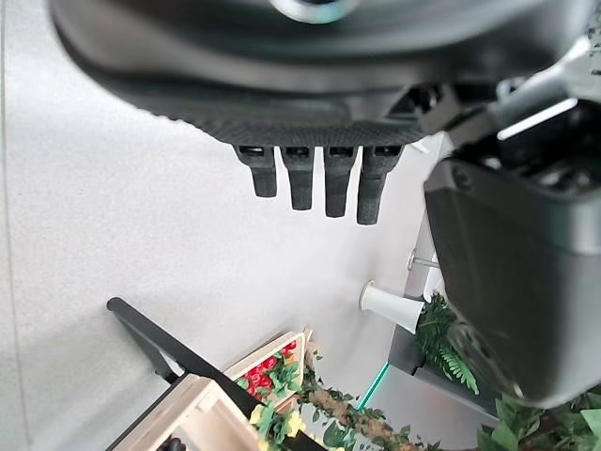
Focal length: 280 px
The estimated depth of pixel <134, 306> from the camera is 747 millimeters.
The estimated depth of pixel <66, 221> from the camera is 578 millimeters.
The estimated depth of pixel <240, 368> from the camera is 1156 millimeters.
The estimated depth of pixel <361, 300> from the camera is 2181 millimeters.
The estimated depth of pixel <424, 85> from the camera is 53 millimeters.
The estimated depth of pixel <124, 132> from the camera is 624 millimeters.
